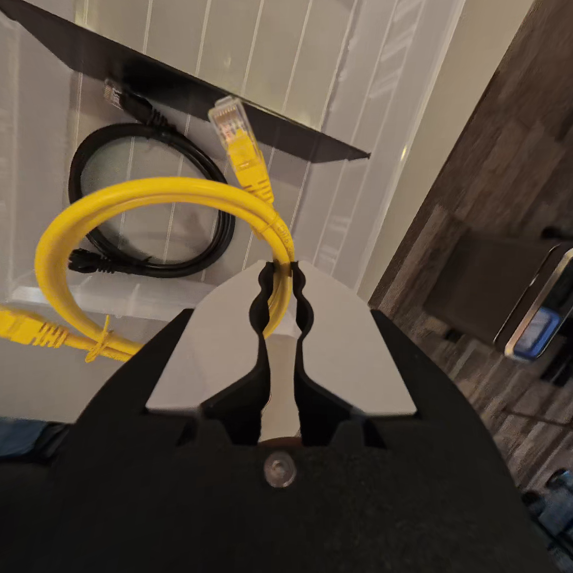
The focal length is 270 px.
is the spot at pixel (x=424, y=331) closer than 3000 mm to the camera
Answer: yes
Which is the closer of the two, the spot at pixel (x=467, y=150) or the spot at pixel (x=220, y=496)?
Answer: the spot at pixel (x=220, y=496)
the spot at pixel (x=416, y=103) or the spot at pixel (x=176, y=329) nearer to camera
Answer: the spot at pixel (x=176, y=329)
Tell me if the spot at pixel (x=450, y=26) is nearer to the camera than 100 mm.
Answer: no
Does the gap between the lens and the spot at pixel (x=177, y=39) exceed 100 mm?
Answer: yes
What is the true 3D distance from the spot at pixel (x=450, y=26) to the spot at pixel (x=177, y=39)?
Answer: ~173 mm
